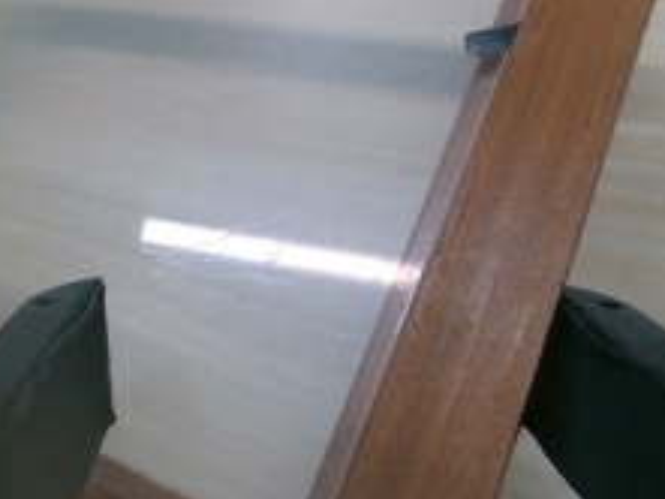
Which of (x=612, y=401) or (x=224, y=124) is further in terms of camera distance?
(x=224, y=124)

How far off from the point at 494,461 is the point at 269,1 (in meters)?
0.210

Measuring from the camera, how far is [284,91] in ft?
0.711

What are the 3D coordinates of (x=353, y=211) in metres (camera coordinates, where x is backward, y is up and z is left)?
(-0.182, 0.010, -0.005)

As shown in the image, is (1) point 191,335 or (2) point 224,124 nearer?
(1) point 191,335

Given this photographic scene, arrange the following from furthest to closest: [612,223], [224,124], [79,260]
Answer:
1. [224,124]
2. [79,260]
3. [612,223]

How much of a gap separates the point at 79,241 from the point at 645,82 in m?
0.168

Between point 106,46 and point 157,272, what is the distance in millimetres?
118

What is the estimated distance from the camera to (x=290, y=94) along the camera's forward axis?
0.707 ft

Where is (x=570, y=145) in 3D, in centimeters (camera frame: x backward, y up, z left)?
(-9.4, 1.4, -3.2)

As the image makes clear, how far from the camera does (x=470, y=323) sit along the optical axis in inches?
3.43

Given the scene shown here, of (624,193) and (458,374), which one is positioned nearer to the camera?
(458,374)

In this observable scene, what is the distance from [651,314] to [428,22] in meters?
0.120

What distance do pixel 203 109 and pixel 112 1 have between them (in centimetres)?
9.1

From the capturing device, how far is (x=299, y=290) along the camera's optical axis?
171mm

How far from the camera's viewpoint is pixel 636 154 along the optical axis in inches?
6.96

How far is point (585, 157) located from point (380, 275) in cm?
8.1

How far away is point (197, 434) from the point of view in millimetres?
152

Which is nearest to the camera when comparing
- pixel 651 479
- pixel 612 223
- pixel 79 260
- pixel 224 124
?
pixel 651 479

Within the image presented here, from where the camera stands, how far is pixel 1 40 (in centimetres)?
27.2

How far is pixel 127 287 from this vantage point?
7.16 inches

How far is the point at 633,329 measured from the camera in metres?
0.082

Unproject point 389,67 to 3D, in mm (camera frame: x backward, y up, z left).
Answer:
(-214, 57, -17)
